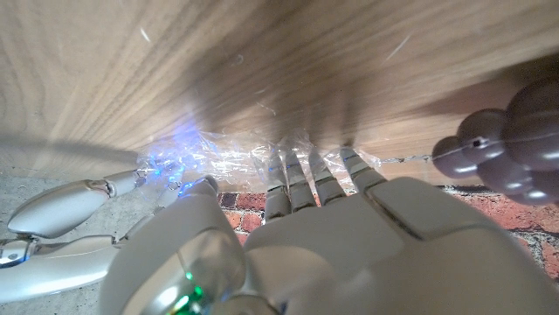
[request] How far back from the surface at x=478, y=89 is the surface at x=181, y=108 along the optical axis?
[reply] 1.2 in
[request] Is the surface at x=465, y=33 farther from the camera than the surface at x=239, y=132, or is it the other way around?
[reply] the surface at x=239, y=132
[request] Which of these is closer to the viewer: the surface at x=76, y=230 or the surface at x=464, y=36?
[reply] the surface at x=464, y=36
